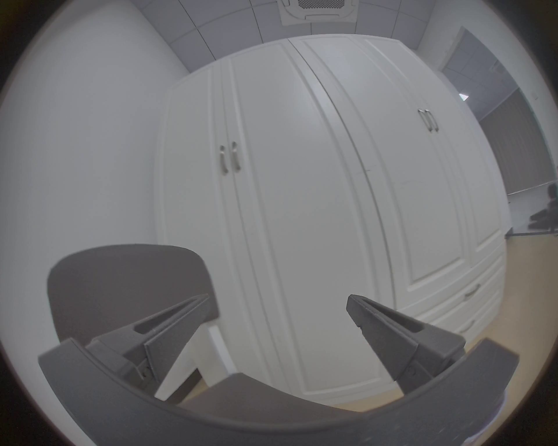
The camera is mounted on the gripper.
[INFO] distance between the point at (153,274) and the point at (397,297) (cm): 64.1
[INFO] farther from lens, the point at (153,274) or the point at (330,316): point at (330,316)
[INFO] the point at (259,180) observed depth (cm): 44.9
